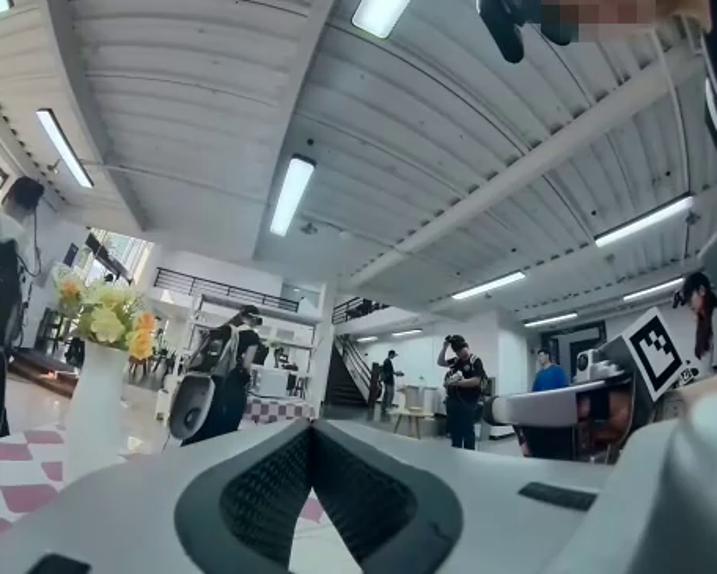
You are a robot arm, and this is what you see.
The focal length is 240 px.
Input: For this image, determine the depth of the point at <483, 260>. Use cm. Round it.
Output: About 360 cm
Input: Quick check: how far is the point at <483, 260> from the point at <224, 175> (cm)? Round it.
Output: About 379 cm
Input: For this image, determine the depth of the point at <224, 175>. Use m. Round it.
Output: About 2.30 m
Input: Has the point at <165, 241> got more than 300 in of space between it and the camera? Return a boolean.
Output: False
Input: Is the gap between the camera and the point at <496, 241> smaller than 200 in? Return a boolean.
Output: True
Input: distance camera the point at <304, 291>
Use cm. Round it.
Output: About 562 cm
